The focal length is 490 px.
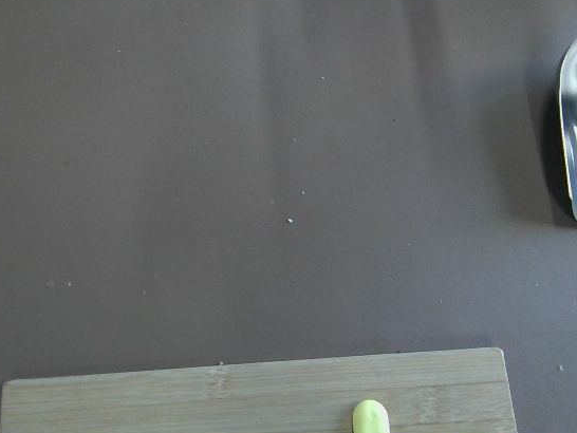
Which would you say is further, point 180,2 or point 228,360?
point 180,2

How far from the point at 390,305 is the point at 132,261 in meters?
0.18

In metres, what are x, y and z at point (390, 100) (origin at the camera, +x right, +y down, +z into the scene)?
(0.078, -0.089, 0.376)

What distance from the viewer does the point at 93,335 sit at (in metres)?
0.34

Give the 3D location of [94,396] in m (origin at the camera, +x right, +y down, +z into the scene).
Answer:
(-0.124, 0.115, 0.311)

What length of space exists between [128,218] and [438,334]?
0.764 ft

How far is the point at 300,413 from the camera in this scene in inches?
12.11

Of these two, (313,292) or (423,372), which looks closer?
(423,372)

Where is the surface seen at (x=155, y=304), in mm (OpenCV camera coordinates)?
(-93, 62, 341)

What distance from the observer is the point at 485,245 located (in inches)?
13.73

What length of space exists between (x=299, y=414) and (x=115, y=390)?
11.8cm

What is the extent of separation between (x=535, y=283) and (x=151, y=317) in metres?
0.27

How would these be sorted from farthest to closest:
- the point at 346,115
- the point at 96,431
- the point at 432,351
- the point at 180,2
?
the point at 180,2, the point at 346,115, the point at 432,351, the point at 96,431

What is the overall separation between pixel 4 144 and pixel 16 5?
0.13 m

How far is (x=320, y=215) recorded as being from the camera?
0.35 metres

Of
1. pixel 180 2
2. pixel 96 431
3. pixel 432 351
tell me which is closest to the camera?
pixel 96 431

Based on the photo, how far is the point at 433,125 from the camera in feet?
1.22

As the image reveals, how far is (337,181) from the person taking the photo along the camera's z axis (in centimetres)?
36.1

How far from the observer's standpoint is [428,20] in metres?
0.39

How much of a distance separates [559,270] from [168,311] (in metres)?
0.27

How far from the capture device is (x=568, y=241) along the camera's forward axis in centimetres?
34.9

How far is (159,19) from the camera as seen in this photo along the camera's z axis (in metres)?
0.40

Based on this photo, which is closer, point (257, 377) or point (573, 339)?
point (257, 377)
